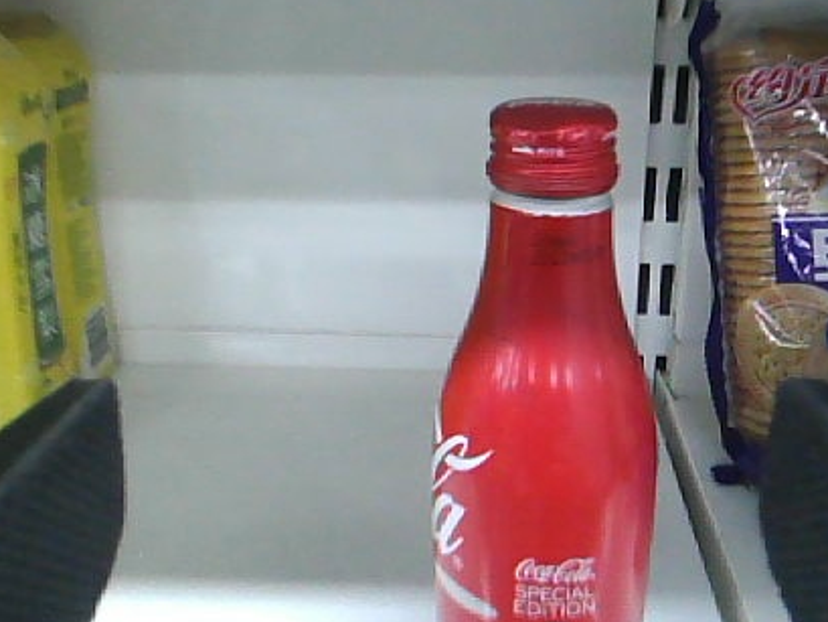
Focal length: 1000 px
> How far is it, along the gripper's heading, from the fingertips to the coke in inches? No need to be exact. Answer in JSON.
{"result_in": 4}
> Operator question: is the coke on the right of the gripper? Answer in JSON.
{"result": true}
